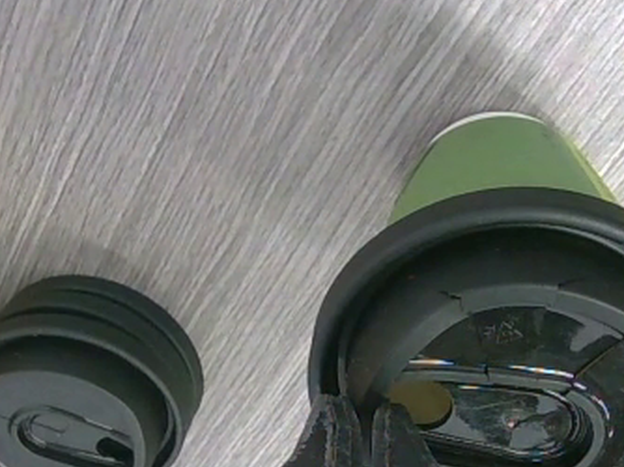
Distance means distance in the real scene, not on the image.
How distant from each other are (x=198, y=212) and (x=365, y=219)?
6.2 cm

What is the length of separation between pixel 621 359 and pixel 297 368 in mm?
187

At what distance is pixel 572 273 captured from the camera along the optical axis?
12.6cm

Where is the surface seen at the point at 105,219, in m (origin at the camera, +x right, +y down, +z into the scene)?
(-0.077, -0.004, 0.287)

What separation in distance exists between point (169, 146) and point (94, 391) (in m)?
0.09

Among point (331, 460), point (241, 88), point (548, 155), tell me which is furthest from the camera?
point (241, 88)

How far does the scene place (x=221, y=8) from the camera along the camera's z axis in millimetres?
247

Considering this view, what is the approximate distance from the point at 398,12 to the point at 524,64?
0.04 m

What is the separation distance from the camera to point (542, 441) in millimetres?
143

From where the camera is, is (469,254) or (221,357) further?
(221,357)

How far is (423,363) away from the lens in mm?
136

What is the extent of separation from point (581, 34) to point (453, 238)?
0.412 ft

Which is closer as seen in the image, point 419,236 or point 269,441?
point 419,236

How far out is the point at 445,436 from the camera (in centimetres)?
14.6

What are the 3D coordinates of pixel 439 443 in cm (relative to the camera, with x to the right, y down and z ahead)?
(2.7, 4.4, 14.7)

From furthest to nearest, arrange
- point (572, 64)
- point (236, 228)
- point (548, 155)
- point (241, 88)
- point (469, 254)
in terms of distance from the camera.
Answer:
point (236, 228), point (241, 88), point (572, 64), point (548, 155), point (469, 254)

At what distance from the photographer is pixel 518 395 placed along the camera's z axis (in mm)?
137

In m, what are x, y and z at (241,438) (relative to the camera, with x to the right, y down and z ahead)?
(-0.031, 0.091, 0.323)

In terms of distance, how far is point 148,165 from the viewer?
274 mm

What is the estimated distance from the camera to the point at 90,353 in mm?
270

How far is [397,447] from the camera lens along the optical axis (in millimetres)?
108

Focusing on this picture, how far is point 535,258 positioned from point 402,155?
0.13m

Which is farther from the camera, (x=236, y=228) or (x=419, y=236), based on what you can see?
(x=236, y=228)
